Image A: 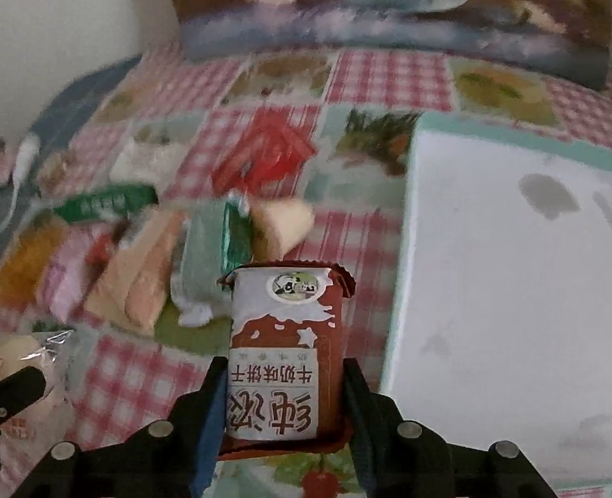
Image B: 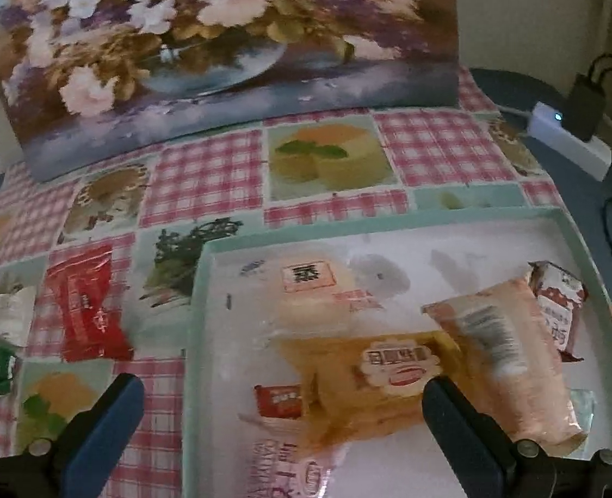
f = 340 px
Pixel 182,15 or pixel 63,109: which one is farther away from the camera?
pixel 63,109
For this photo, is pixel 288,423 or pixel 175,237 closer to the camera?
pixel 288,423
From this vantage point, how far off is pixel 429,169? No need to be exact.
12 inches
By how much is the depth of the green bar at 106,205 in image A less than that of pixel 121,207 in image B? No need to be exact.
3 inches
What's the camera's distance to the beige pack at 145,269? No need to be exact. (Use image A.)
8 inches
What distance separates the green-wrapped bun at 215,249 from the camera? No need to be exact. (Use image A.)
7 inches
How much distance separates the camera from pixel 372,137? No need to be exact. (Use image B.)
13 inches
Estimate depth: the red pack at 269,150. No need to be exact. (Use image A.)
8 inches
